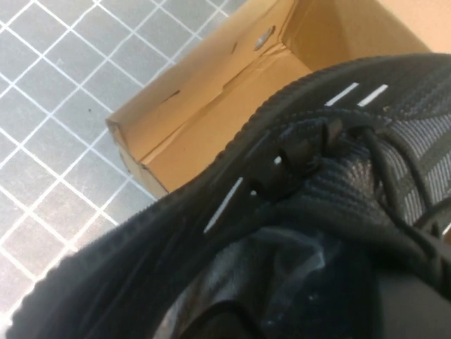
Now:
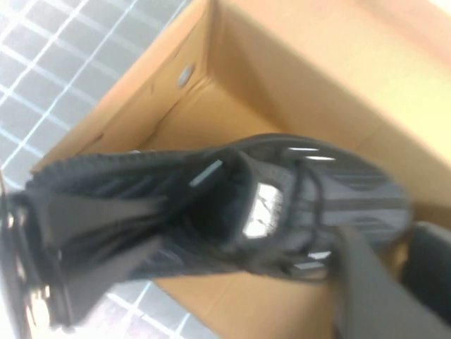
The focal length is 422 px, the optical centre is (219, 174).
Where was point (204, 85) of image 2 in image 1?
[277, 51]
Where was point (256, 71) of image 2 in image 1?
[350, 43]
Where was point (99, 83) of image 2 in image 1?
[166, 33]
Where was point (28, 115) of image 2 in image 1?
[88, 57]
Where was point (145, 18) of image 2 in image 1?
out of view
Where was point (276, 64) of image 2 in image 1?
[378, 38]
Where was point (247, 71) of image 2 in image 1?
[338, 41]
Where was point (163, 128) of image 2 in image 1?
[228, 91]
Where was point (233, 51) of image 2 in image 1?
[328, 16]
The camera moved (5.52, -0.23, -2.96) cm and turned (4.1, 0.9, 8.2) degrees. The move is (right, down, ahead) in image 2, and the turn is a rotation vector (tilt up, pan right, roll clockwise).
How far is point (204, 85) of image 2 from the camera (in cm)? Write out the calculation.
Match in image 1: (277, 51)
Lens distortion: small
With the camera's turn undone = (277, 51) rotated by (-4.1, -0.9, -8.2) degrees = (254, 77)
Disparity in x = 254 - 204 = 50 px
Pixels from centre = 254 - 219 = 35 px
Depth = (focal length * move right - pixels from centre * move ahead) / disparity = (422 * 5.52 - 35 * (-2.96)) / 50 = (2329.44 - (-103.6)) / 50 = 2433.04 / 50 = 48.7 cm
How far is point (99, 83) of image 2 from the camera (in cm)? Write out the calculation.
Match in image 1: (166, 33)
Lens distortion: small
With the camera's turn undone = (166, 33) rotated by (-4.1, -0.9, -8.2) degrees = (143, 75)
Disparity in x = 143 - 99 = 44 px
Pixels from centre = 143 - 219 = -76 px
Depth = (focal length * move right - pixels from centre * move ahead) / disparity = (422 * 5.52 - (-76) * (-2.96)) / 44 = (2329.44 - 224.96) / 44 = 2104.48 / 44 = 47.8 cm
